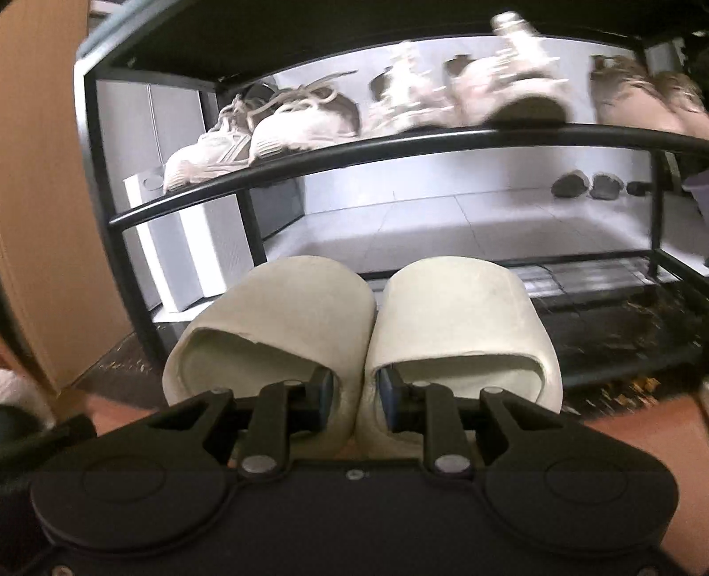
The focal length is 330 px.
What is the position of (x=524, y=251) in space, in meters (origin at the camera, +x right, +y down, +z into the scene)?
(0.383, -0.088, 0.684)

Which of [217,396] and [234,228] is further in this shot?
[234,228]

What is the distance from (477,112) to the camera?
0.172 m

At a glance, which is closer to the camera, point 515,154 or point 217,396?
point 217,396

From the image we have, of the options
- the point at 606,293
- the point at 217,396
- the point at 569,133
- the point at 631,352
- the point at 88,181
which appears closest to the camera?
the point at 217,396

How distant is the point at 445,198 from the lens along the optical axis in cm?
143.0

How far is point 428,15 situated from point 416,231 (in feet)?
2.326

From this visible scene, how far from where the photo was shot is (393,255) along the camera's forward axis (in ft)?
2.632

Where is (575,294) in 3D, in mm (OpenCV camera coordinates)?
(360, 8, 457)

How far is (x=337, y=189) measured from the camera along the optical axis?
156.8cm

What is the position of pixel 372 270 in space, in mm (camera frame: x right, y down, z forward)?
(35, -44, 735)

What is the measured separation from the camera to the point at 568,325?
1.278 feet

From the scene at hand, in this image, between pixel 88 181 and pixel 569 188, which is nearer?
pixel 88 181

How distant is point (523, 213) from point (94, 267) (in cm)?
121.8

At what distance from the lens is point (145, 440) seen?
0.055 m

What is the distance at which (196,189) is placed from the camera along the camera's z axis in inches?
9.15

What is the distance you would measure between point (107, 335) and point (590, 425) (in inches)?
32.41

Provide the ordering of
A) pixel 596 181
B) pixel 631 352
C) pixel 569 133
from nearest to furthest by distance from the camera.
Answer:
pixel 569 133 < pixel 631 352 < pixel 596 181

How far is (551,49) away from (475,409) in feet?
5.835

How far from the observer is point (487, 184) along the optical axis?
1.418m

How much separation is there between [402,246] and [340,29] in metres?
0.598

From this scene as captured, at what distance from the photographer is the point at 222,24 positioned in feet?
0.778

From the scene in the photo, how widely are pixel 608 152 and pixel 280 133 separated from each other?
168.6 cm
